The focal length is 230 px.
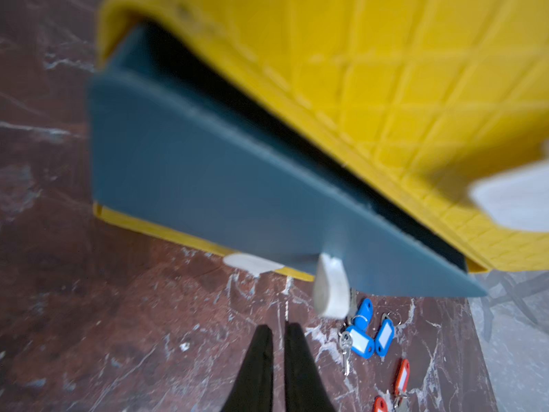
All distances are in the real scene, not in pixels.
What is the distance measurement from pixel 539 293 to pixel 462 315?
0.577 feet

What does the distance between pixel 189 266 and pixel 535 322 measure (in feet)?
2.359

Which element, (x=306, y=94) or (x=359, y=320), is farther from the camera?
(x=359, y=320)

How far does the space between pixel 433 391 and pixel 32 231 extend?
0.487 m

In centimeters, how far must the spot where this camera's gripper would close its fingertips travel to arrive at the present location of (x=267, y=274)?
11.9

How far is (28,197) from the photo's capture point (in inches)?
5.28

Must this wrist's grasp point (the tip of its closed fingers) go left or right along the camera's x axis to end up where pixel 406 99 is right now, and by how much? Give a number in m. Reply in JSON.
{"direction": "right", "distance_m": 0.025}

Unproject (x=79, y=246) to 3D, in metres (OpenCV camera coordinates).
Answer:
(-0.118, 0.023, 0.142)

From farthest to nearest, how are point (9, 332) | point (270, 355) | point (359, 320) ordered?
1. point (359, 320)
2. point (9, 332)
3. point (270, 355)

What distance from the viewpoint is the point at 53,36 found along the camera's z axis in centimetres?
16.2

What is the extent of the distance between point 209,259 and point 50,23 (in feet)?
0.628

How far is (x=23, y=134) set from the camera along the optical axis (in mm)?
140

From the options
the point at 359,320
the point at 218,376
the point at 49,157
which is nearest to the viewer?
the point at 49,157

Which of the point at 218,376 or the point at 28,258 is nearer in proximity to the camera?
the point at 28,258

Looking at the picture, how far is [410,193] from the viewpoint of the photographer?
0.072m

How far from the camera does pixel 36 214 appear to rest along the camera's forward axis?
13.4cm

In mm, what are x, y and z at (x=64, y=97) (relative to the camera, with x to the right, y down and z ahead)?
(-140, -68, 157)

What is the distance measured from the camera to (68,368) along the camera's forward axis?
0.415ft

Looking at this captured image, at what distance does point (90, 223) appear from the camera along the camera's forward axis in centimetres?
14.8

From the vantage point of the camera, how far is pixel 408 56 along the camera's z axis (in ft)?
0.133

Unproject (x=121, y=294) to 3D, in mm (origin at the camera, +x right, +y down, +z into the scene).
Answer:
(-97, 52, 148)

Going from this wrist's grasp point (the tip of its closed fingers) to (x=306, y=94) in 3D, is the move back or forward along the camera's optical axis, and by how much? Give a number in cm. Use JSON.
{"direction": "back", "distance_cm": 4.7}

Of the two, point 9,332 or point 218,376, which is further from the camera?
point 218,376

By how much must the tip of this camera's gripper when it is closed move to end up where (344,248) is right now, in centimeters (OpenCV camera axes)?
(2.6, -3.4, -0.2)

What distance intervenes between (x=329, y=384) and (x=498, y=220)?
9.01 inches

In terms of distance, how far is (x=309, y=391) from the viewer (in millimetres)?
60

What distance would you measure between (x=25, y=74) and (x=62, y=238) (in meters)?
0.101
